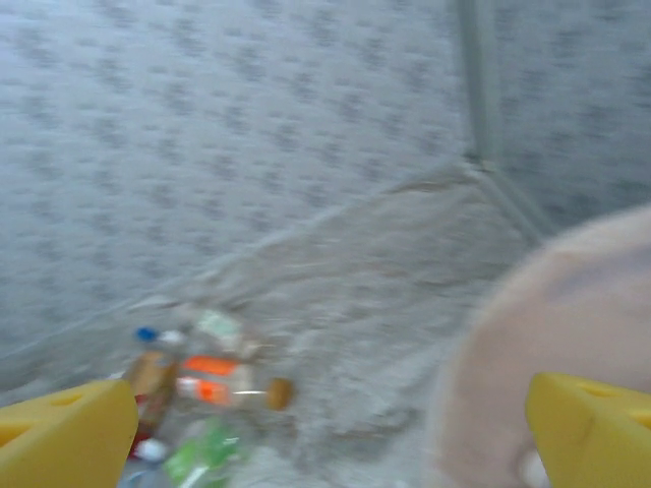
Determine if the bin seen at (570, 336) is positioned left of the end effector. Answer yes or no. no
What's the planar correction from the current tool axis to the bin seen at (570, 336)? Right 14 cm, then down 8 cm.
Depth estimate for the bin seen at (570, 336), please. Roughly 23 cm.
